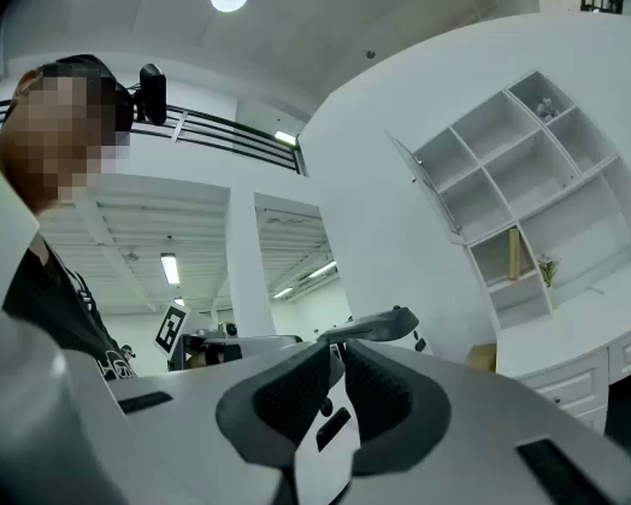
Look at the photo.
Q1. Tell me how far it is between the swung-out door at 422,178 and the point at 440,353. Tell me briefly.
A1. Roughly 119 centimeters.

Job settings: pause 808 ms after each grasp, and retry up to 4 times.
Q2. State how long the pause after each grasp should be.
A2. The pause after each grasp should be 808 ms.

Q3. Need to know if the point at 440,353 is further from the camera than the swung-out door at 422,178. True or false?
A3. true

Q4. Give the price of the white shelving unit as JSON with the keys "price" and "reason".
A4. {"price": null, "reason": "The photo can't show what the shelving unit cost."}

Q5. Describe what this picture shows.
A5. A wide-angle view past dark gripper jaws shows a bright white room with a shelving unit on the right, a person in dark clothes on the left, and an upper level with a railing.

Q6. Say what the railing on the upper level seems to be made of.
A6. Dark painted metal

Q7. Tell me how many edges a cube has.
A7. A cube has 12 edges.

